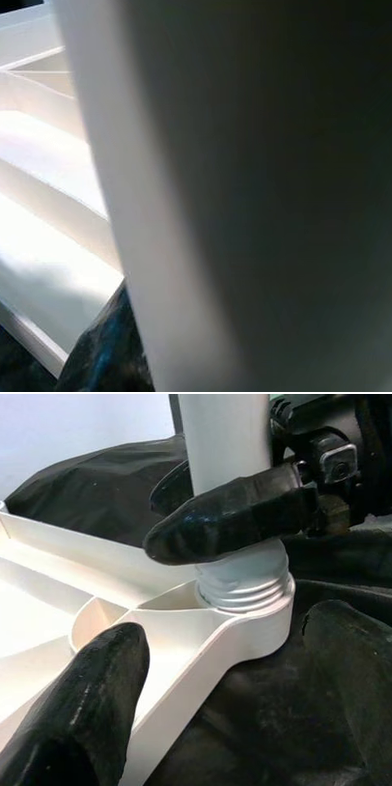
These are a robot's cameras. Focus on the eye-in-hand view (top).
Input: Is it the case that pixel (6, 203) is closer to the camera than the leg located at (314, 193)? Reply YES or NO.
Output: NO.
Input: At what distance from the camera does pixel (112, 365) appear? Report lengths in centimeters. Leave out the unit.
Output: 6.2
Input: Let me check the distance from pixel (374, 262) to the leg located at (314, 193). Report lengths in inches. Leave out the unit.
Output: 0.5
